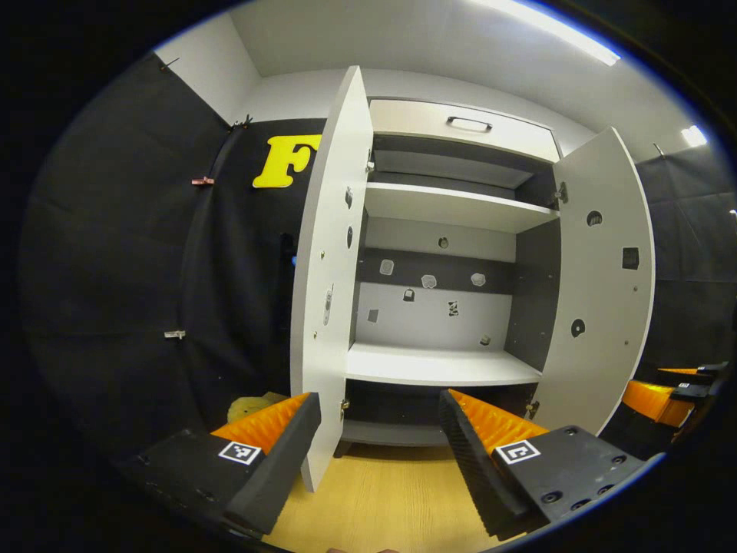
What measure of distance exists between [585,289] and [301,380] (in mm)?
525

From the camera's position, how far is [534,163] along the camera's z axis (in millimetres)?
475

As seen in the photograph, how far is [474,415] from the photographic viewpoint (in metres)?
0.101

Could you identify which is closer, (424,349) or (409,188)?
(409,188)

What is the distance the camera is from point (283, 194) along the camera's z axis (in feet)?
2.889

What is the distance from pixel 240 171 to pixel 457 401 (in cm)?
112.3

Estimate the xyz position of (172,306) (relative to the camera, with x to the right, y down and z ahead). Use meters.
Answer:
(-0.750, 0.123, 0.712)

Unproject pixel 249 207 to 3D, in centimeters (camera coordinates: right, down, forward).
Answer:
(-47.7, -31.1, 86.4)

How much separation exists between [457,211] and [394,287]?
0.327 m

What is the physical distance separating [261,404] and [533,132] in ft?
3.963

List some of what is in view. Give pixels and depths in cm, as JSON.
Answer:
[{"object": "white shoe cabinet", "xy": [437, 231], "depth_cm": 75.9}]

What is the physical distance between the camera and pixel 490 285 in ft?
2.415

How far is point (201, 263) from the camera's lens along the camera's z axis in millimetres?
815

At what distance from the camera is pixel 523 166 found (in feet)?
1.669

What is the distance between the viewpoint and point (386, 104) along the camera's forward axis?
1.636 feet

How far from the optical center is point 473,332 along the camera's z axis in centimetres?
74.1

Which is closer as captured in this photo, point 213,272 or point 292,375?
point 292,375

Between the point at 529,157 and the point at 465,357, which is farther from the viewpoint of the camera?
the point at 465,357
